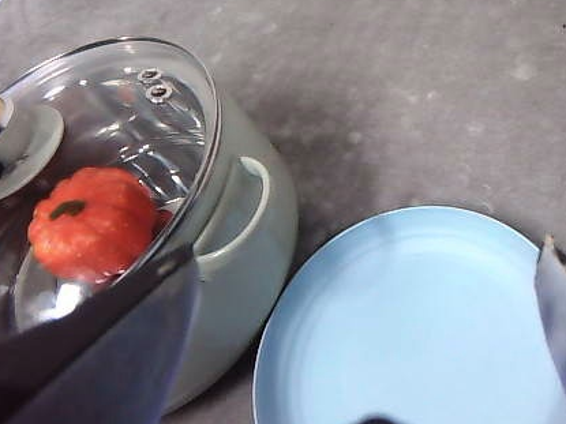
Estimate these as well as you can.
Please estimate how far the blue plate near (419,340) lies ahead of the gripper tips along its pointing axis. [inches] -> 7.8
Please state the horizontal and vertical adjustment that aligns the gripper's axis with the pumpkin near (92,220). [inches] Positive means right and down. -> (-6.9, 4.6)
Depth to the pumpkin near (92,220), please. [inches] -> 15.5
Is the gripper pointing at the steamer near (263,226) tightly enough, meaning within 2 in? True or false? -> false
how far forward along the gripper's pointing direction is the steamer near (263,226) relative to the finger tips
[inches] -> 7.2
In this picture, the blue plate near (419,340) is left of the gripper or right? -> right
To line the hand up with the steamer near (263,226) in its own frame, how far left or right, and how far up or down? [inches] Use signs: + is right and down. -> (-2.2, 3.7)
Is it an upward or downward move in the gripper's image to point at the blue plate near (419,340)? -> down
